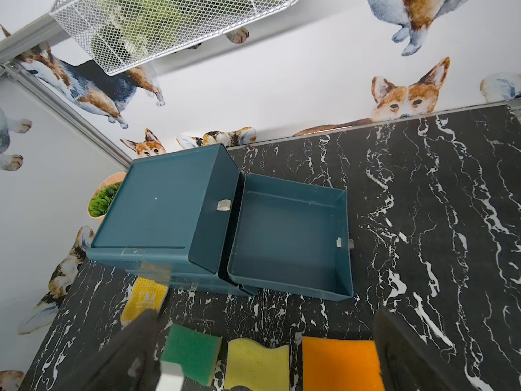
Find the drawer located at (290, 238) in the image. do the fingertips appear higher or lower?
lower
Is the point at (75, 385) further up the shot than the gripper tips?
no
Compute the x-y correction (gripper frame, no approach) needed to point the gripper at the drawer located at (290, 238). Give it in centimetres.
4.3 centimetres right, 19.3 centimetres down
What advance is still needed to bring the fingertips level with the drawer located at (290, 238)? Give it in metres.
0.303 metres
